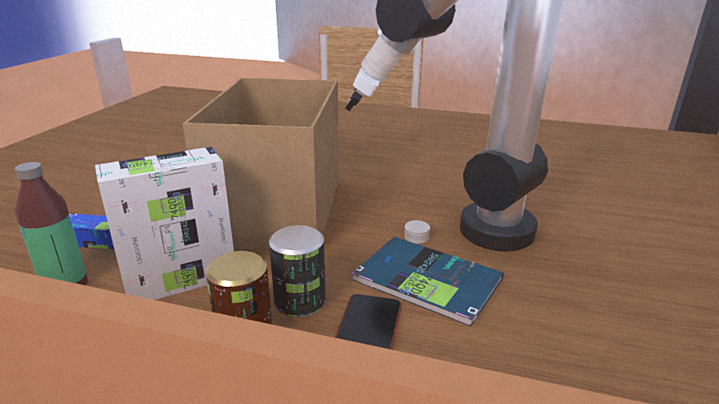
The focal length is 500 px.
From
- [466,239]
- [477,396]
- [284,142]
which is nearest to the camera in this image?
[477,396]

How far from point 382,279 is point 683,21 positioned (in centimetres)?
229.8

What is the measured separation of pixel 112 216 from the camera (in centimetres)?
65.3

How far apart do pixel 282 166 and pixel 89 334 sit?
0.534 meters

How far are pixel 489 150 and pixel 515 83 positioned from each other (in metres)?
0.117

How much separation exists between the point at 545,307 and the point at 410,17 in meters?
0.528

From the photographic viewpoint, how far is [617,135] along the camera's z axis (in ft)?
4.583

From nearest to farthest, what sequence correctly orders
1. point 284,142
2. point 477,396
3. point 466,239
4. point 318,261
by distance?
point 477,396 < point 318,261 < point 284,142 < point 466,239

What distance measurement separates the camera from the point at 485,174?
822 mm

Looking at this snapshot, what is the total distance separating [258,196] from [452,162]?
1.847ft

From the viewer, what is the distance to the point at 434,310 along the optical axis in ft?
2.339

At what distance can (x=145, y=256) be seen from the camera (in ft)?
2.286

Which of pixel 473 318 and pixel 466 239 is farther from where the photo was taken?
pixel 466 239

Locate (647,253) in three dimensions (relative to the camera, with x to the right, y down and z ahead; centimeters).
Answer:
(49.0, 8.8, 85.4)

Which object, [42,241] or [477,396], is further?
[42,241]

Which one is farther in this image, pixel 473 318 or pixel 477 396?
pixel 473 318

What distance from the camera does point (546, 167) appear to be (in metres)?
0.858

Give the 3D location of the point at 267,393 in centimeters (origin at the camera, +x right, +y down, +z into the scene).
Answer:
(-4.4, 9.3, 24.2)

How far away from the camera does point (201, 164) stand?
0.682m

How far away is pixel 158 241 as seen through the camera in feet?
2.287

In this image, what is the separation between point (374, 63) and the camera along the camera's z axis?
96.8cm

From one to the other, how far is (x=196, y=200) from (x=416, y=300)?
1.125ft

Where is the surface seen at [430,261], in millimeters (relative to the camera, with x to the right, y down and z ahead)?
(114, 96, 805)
